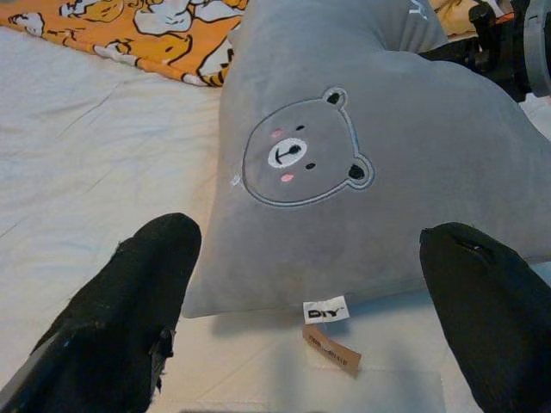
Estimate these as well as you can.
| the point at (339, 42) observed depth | 26.1 cm |
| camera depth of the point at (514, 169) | 19.4 cm |
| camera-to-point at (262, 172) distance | 22.5 cm |
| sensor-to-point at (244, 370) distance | 26.0 cm |
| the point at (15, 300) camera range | 33.3 cm |
